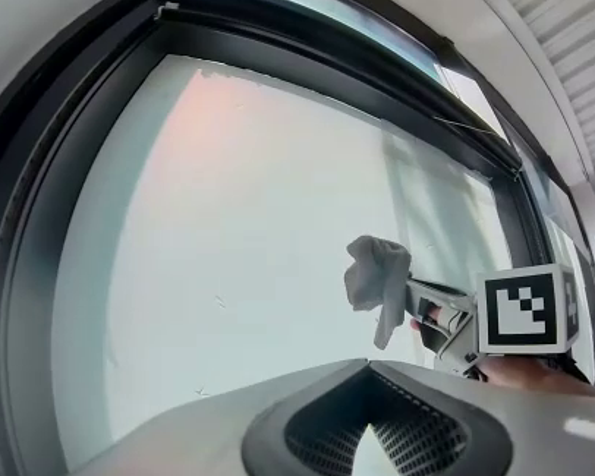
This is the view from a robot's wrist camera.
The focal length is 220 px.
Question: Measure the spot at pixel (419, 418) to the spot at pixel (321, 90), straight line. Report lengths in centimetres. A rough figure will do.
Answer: About 43 cm.

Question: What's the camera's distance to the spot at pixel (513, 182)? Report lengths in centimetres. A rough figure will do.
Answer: I'd say 41 cm.

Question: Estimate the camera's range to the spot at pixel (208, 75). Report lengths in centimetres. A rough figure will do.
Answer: Close to 30 cm.

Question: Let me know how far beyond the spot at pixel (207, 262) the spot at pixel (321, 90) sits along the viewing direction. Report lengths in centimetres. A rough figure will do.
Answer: Close to 13 cm.

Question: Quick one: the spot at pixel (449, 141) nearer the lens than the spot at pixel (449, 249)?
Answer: Nope.

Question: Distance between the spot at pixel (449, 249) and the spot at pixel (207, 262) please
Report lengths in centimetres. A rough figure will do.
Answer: Approximately 37 cm.

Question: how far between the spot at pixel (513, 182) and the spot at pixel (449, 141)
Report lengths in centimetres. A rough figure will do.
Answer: I'd say 26 cm.

